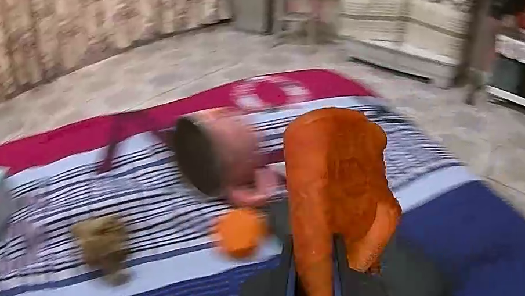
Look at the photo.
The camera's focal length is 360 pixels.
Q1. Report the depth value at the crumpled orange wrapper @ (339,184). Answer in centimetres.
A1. Somewhere near 10.6 centimetres.

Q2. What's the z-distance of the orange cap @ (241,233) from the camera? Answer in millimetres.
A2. That's 270 millimetres.

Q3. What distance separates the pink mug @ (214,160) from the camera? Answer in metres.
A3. Somewhere near 0.290 metres.

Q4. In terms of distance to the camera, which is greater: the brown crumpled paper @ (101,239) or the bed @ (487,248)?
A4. The bed is deeper.

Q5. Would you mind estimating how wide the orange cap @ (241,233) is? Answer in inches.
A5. I'd put it at 1.5 inches.

